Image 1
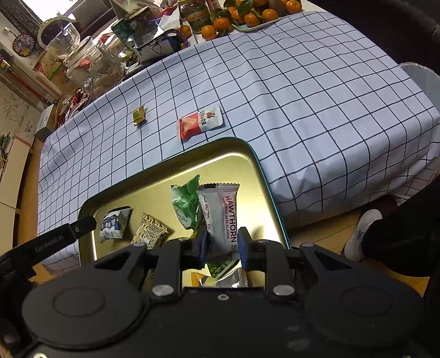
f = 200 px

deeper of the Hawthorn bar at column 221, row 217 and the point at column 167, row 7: The point at column 167, row 7.
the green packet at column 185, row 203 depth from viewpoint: 24.8 centimetres.
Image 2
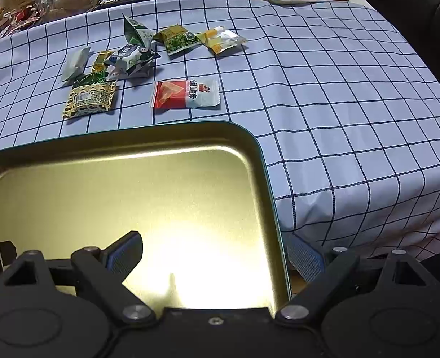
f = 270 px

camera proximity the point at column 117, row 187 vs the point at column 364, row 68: The point at column 117, row 187.
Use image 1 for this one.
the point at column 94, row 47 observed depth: 39.8 centimetres.
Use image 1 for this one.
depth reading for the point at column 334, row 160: 23.5 centimetres.
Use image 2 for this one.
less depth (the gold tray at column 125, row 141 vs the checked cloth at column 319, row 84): The gold tray.
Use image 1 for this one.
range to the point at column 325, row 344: 3.2 centimetres.
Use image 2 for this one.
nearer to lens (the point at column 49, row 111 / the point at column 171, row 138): The point at column 171, row 138.
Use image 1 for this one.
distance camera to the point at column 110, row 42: 56.7 centimetres.
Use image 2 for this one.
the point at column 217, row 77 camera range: 31.9 centimetres.
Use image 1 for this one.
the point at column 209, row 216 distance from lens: 13.1 centimetres.
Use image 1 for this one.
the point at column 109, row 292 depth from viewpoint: 5.0 centimetres.
